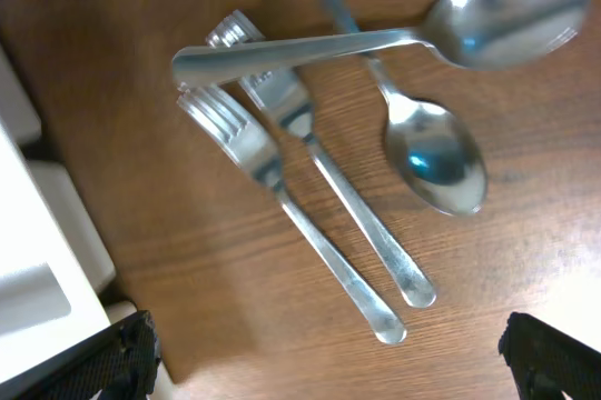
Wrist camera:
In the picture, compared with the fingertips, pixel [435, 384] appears lower.
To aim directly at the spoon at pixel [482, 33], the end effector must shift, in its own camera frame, up.
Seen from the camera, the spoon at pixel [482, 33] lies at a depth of 173 millimetres.
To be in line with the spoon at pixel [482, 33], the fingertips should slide 73 millimetres right.
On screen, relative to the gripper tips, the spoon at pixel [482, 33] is higher.
